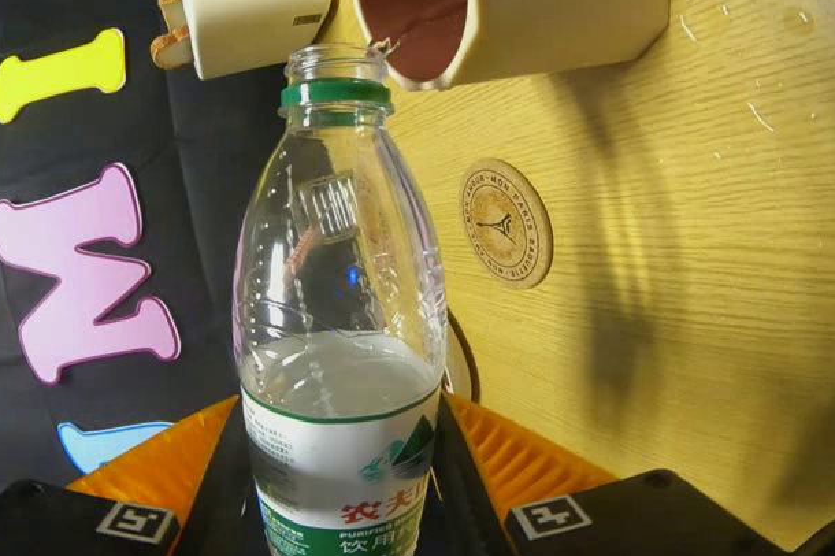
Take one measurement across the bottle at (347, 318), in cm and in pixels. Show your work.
Real span ≈ 5.4 cm
Edge pixels: (234, 318), (445, 318)
Span in pixels = 445 − 234 = 211 px
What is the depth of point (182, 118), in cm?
67.1
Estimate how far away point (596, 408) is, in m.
0.223
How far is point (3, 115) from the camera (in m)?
0.608
